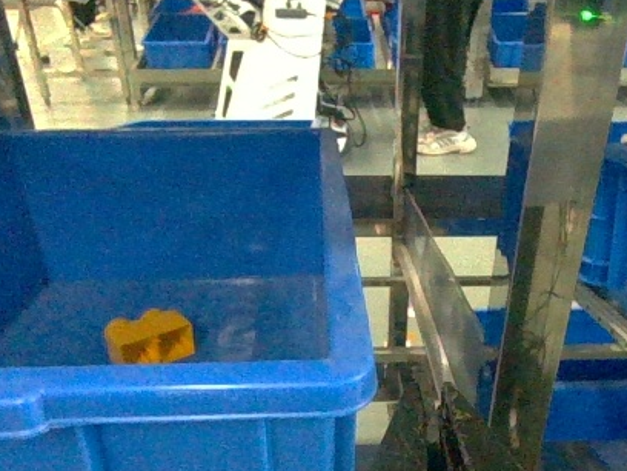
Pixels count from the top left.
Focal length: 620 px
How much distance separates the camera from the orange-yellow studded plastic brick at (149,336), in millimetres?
Maybe 534 millimetres.
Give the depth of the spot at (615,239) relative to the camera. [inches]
I'd say 25.2 inches.
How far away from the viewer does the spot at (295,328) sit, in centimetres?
The depth is 60.7 centimetres.
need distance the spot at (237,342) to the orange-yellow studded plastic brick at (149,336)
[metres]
About 0.089 metres.
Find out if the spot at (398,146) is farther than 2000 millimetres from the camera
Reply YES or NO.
NO
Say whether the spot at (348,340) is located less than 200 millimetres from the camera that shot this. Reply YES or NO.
NO
